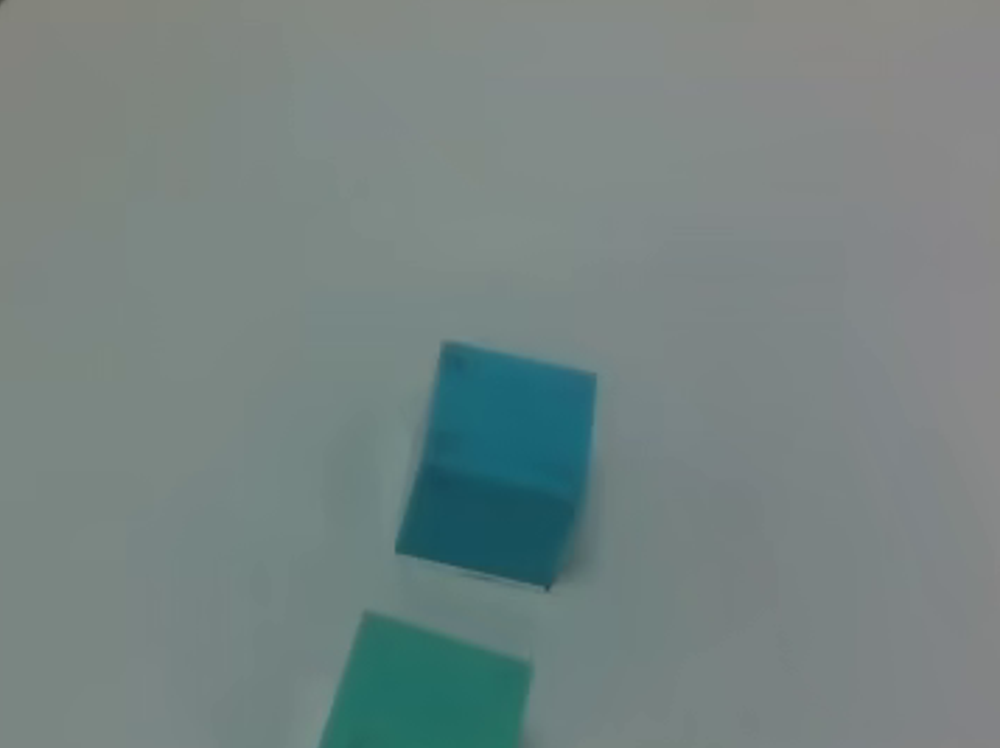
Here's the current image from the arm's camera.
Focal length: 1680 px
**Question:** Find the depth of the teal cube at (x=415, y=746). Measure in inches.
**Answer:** 14.1 in

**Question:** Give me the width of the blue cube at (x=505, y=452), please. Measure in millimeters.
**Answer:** 40 mm

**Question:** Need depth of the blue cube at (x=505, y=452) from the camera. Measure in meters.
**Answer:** 0.407 m

